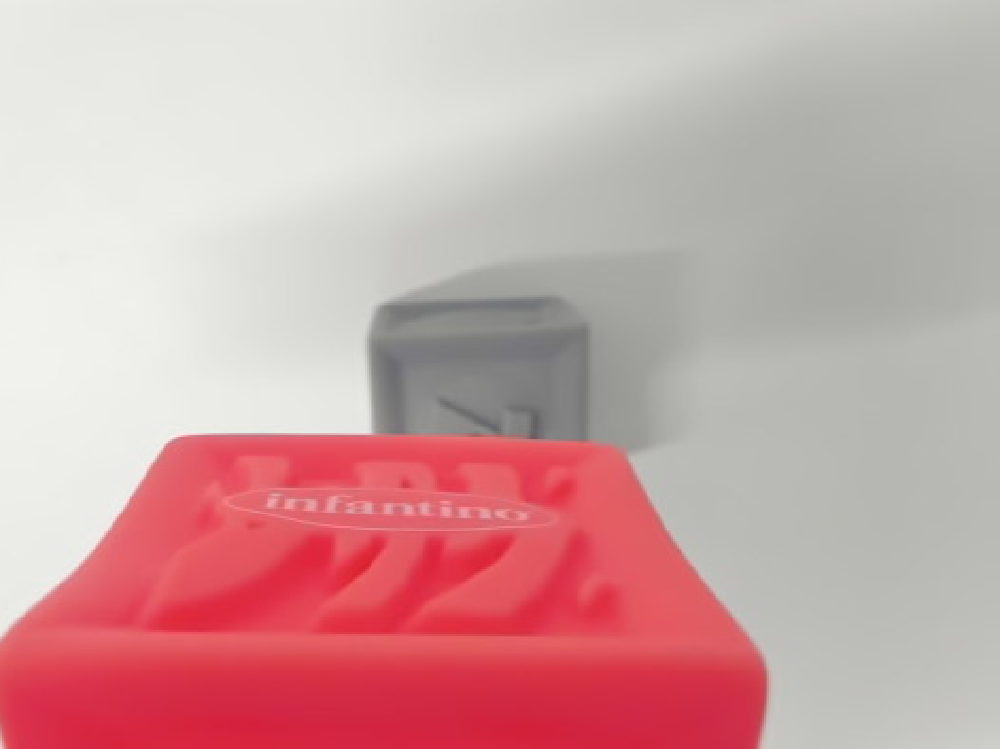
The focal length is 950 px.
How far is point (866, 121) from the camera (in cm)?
26.8
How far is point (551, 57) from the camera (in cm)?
26.3
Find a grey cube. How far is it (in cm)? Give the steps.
Position in the image: (460, 367)
Edge pixels: (371, 367), (586, 367)
Span in pixels = 586 - 371 = 215 px
True span ≈ 5.3 cm
Distance from the camera = focal length * true span / span in pixels = 950 * 5.3 / 215 = 23.4 cm
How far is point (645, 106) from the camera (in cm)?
26.7
